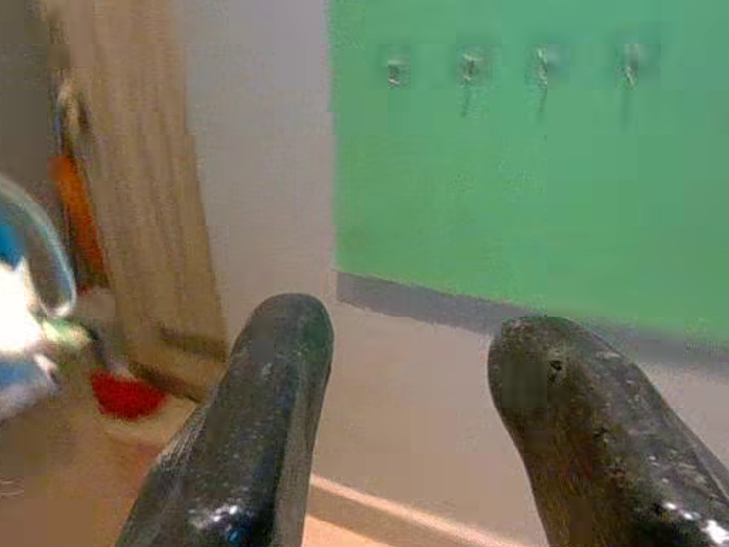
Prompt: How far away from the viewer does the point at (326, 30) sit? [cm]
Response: Maybe 75.5 centimetres.

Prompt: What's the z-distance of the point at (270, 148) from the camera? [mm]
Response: Its depth is about 861 millimetres.

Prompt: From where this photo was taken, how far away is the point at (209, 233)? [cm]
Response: Somewhere near 96.9 centimetres.

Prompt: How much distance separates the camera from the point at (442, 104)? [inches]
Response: The point at (442, 104) sits about 28.0 inches away.

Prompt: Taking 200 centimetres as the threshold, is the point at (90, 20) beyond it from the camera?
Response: No

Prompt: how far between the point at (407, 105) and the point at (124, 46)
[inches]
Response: roughly 25.4 inches

